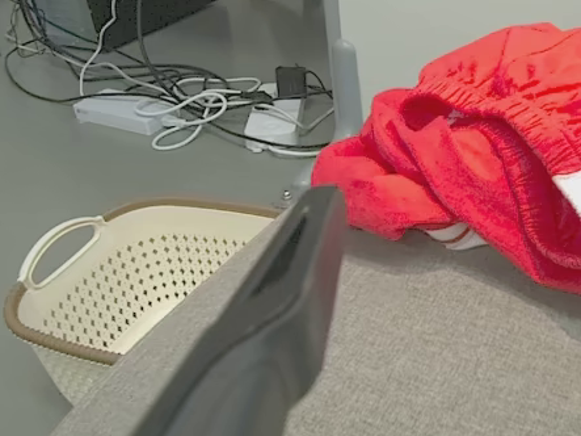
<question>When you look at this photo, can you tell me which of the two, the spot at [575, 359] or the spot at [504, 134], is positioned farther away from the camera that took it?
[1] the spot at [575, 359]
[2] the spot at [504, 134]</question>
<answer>2</answer>
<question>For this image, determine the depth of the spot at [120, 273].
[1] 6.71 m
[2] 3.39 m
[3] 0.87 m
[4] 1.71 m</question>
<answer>3</answer>
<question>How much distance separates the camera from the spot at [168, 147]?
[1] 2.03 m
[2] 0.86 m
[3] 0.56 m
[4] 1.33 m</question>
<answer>4</answer>
